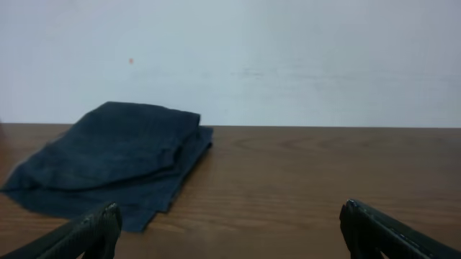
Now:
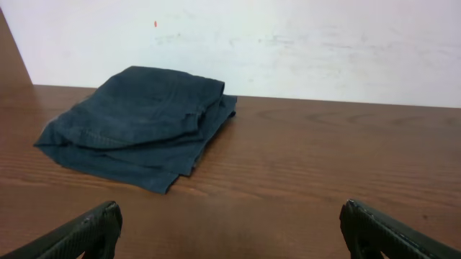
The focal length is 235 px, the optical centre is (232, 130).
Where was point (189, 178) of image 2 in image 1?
[167, 214]
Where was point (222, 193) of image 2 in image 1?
[200, 228]
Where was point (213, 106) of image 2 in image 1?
[190, 139]
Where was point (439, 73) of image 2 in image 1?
[395, 97]
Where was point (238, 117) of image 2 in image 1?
[214, 147]
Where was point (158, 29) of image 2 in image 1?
[133, 66]
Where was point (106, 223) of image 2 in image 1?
on the gripper
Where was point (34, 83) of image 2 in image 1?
[4, 121]
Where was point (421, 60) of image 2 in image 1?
[379, 86]
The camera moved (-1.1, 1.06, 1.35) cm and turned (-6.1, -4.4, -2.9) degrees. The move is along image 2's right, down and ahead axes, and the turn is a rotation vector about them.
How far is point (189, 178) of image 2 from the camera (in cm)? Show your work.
Match in image 1: (167, 214)
Lens distortion: small
Without the rotation = (167, 214) rotated by (6.1, 4.4, 2.9) degrees = (184, 183)
Parallax in x = 184 − 189 = -5 px, too small to triangulate
Depth by eye ≈ 34.5 cm
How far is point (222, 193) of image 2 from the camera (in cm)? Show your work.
Match in image 1: (200, 228)
Lens distortion: small
Without the rotation = (200, 228) rotated by (6.1, 4.4, 2.9) degrees = (215, 198)
Parallax in x = 215 − 222 = -7 px, too small to triangulate
Depth by eye ≈ 32.3 cm
